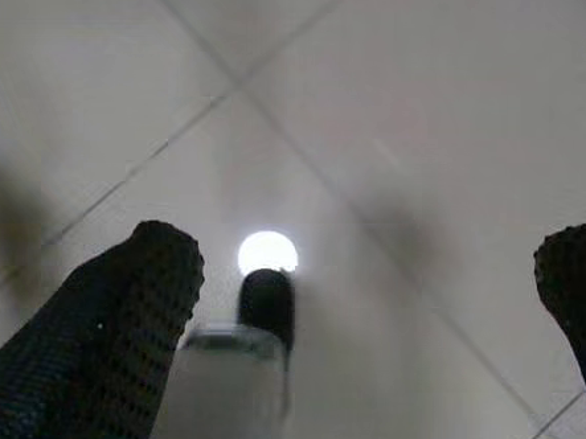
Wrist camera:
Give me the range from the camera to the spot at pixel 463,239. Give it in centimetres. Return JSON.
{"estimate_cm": 60.4}

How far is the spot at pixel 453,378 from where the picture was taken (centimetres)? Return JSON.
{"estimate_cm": 60.4}

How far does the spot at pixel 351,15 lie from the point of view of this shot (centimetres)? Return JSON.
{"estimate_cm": 62.3}

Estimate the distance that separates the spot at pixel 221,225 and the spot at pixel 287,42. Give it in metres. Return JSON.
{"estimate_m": 0.232}

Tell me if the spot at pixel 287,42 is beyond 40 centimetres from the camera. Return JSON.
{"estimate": true}

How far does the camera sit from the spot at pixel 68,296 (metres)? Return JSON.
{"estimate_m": 0.074}

